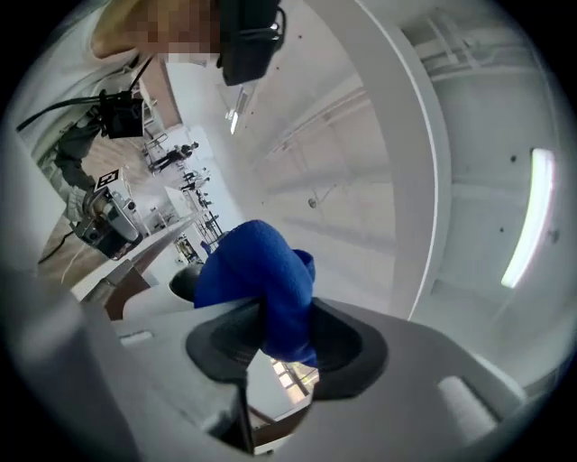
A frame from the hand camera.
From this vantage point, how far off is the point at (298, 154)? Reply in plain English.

Roughly 9.6 ft from the viewpoint.

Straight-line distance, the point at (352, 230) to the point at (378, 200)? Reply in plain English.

3.1 ft

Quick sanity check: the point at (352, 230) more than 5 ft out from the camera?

yes

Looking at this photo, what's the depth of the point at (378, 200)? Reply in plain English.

The depth is 6.8 ft.

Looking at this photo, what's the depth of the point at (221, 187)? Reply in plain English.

Depth: 19.6 ft.

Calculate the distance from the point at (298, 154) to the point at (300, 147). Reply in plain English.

Just about 0.6 ft.

